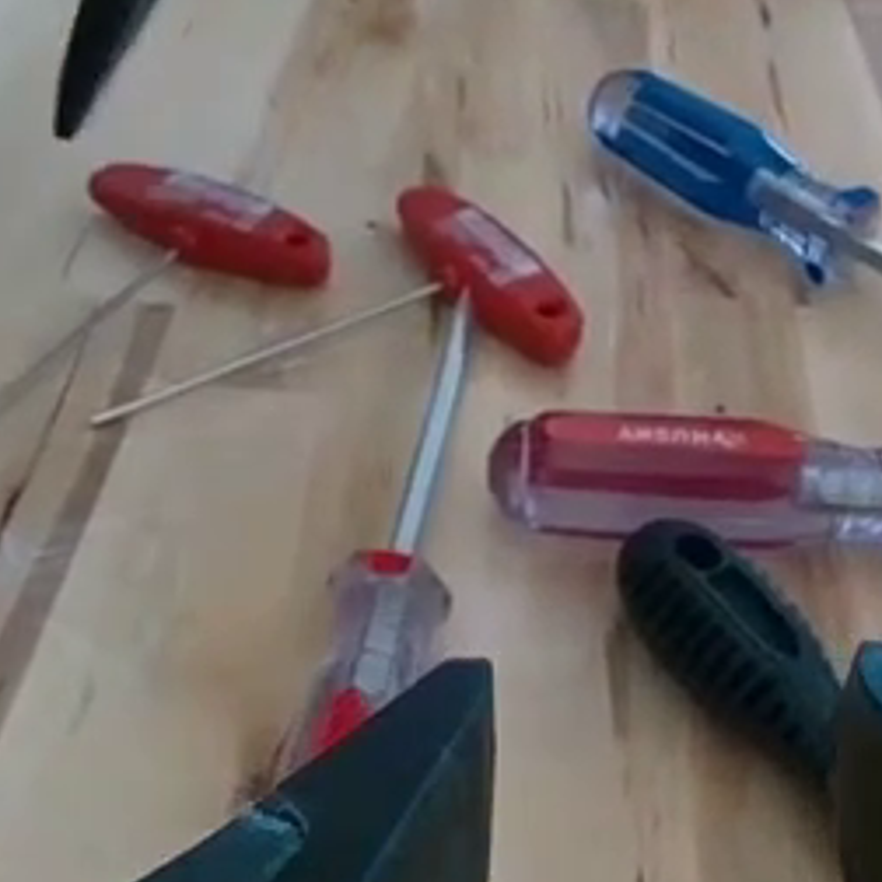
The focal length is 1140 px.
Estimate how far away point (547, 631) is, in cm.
24.5
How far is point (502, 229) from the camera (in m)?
0.321
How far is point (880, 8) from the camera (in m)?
0.495
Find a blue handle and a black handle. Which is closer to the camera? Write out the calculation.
Blue handle: pixel (691, 145), depth ≈ 35.6 cm
Black handle: pixel (733, 642), depth ≈ 22.1 cm
Comparison: 22.1 < 35.6
Answer: black handle
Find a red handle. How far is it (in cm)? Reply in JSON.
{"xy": [232, 232], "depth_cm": 31.1}
